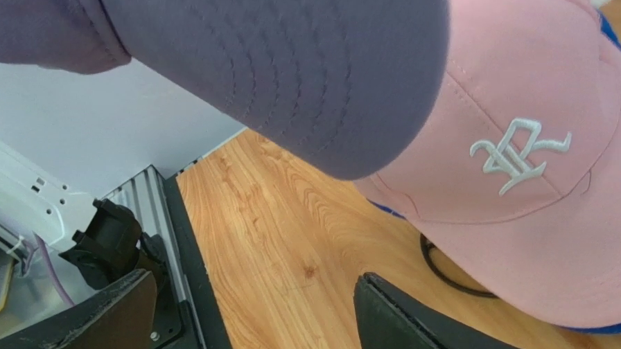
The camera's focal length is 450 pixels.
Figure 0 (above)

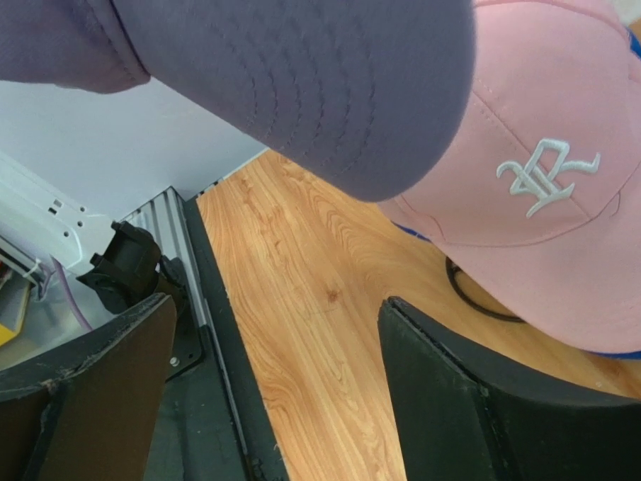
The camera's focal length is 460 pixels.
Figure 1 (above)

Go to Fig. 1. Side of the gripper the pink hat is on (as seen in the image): right
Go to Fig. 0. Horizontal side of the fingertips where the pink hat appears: right
